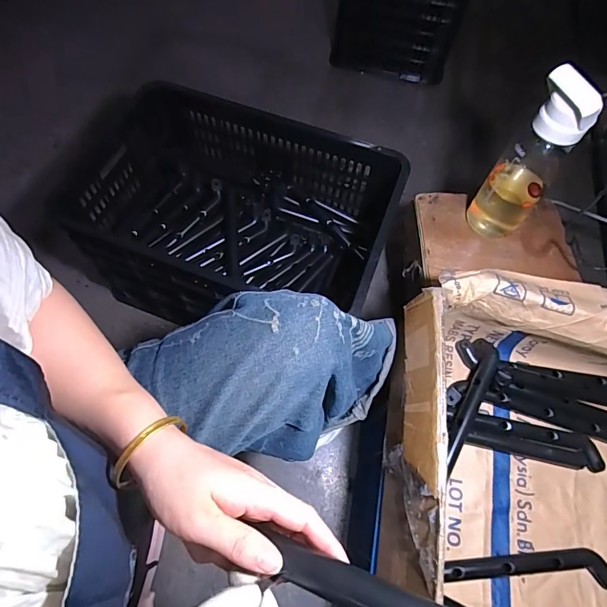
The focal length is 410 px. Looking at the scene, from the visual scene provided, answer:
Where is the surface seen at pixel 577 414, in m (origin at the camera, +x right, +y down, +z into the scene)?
(0.395, 0.159, 0.609)

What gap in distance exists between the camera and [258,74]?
129.4 cm

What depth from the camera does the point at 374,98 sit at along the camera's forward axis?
4.184 feet

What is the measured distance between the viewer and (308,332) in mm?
407

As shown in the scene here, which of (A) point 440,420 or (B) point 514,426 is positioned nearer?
(A) point 440,420

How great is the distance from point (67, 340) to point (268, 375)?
179mm

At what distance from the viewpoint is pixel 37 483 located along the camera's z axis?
0.719 feet

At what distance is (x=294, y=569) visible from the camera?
0.875ft

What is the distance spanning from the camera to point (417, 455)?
493 mm

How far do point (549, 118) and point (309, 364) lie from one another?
0.463m

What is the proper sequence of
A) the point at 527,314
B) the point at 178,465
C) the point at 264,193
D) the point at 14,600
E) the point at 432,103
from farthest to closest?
the point at 432,103
the point at 264,193
the point at 527,314
the point at 178,465
the point at 14,600

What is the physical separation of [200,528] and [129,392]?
4.47 inches

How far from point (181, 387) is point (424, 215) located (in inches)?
21.37

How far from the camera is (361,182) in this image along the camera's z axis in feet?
2.665

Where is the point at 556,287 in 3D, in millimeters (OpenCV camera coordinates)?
(344, -23, 571)

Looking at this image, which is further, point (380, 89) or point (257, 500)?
point (380, 89)

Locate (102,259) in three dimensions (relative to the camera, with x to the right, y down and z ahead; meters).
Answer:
(-0.367, -0.080, 0.740)

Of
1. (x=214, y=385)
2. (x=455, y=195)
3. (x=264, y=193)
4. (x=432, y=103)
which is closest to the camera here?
(x=214, y=385)

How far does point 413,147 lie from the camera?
1168mm

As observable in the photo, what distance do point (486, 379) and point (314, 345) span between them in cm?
32.7

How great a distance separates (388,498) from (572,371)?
343 mm

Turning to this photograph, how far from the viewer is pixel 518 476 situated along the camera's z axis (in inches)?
23.34

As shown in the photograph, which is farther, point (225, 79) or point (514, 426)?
point (225, 79)
